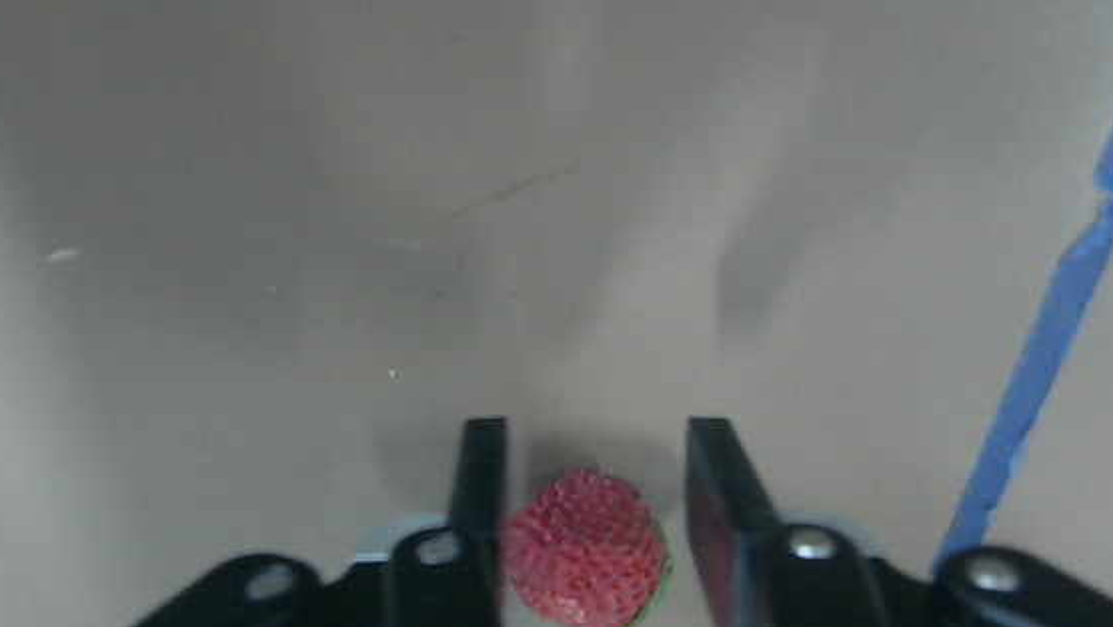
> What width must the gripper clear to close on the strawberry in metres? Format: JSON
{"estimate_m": 0.030}
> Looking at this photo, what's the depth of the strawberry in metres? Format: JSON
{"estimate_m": 0.173}
